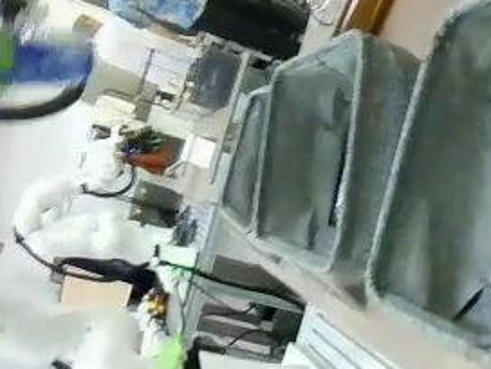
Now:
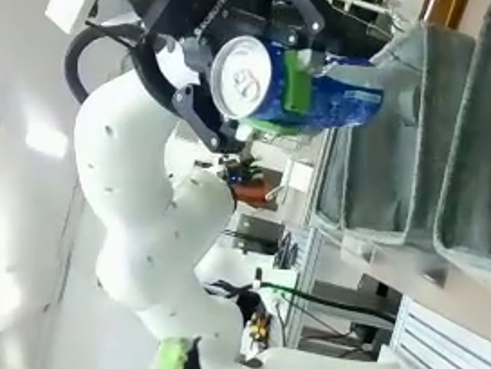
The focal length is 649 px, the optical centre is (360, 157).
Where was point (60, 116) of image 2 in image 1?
out of view
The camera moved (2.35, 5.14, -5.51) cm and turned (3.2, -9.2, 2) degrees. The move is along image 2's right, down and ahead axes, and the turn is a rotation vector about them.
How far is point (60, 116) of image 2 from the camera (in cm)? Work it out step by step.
In image 1: out of view, so can't triangulate
Estimated depth ≈ 475.2 cm
